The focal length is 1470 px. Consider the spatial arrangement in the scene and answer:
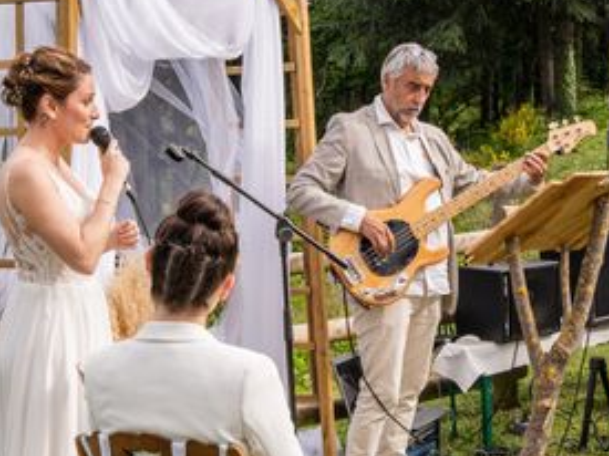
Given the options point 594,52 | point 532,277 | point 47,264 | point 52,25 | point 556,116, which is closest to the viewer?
point 47,264

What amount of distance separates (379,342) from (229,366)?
9.97 feet

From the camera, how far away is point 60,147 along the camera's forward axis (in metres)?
5.05

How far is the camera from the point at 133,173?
277 inches

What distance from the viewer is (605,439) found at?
7.86 meters

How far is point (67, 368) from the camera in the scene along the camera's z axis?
5084 millimetres

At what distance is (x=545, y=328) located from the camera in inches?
323

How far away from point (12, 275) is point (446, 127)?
2821 cm

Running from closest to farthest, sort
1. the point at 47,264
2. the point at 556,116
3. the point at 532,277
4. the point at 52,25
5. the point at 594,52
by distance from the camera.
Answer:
the point at 47,264 < the point at 52,25 < the point at 532,277 < the point at 556,116 < the point at 594,52

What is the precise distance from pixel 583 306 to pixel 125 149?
2.49 m

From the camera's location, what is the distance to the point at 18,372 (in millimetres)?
5089

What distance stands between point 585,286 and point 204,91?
7.59 ft

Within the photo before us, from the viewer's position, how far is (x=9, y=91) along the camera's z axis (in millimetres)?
5023

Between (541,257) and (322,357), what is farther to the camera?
(541,257)

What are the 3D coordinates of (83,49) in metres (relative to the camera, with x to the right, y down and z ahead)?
(-0.90, -0.73, 6.10)

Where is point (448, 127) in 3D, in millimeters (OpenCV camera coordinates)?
(3295, -2305, 33663)

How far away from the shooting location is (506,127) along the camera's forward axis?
2693 cm

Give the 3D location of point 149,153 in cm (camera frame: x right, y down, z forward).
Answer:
(-74, -35, 707)

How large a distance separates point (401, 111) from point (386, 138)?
14 centimetres

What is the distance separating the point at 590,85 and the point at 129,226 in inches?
1106

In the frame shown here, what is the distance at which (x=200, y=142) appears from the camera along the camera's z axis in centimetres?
710

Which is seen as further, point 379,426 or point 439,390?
point 439,390

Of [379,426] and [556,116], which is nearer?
[379,426]
